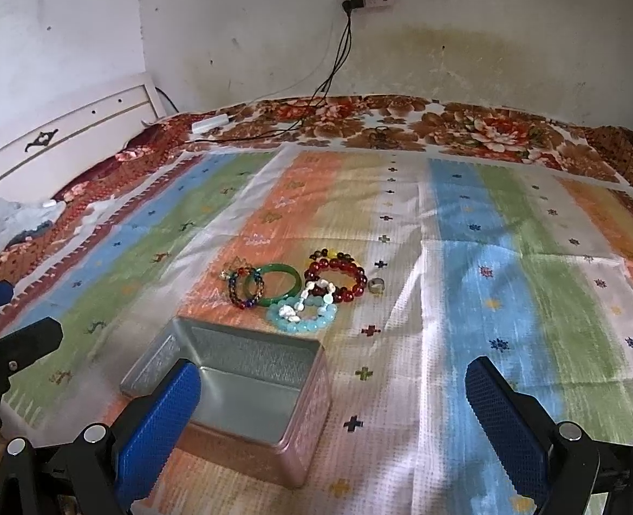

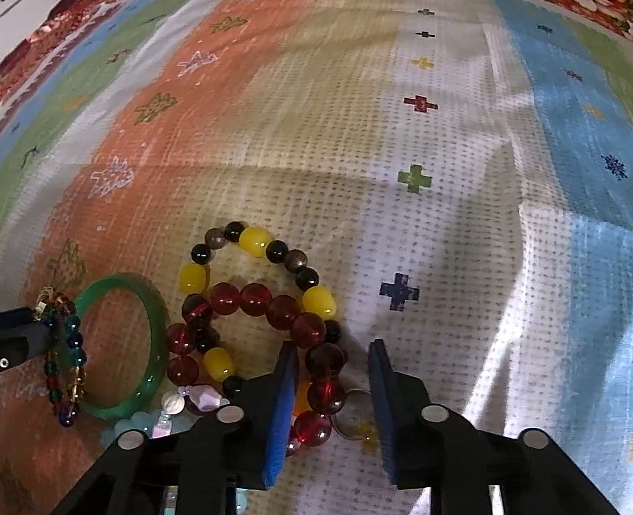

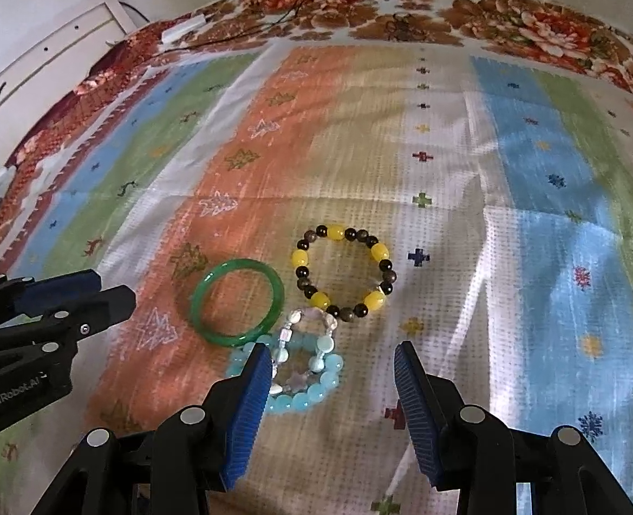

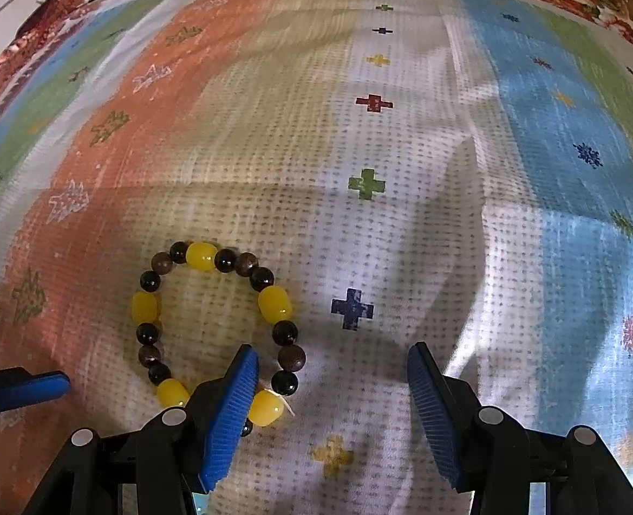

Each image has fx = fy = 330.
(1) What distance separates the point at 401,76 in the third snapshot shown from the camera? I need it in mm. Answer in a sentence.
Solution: The camera is 416 mm from the point at 401,76 in the third snapshot shown.
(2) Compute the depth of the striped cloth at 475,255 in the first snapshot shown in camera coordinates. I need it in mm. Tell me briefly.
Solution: Somewhere near 409 mm.
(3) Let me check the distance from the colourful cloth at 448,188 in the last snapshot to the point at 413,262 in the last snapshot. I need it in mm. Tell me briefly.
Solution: Approximately 42 mm.
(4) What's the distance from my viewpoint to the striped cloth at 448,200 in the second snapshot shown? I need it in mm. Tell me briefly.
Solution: About 146 mm.
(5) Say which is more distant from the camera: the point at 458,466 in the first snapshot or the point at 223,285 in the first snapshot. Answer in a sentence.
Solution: The point at 223,285 in the first snapshot is the farther one.
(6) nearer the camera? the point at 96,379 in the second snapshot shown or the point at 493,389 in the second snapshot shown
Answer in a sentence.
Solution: The point at 493,389 in the second snapshot shown is nearer the lens.
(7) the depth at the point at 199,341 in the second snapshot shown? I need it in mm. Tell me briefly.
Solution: 128 mm, roughly.
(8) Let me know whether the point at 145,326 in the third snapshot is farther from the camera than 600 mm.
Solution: No.
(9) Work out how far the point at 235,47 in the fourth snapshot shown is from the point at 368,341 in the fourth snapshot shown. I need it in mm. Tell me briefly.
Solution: Around 243 mm, point to point.
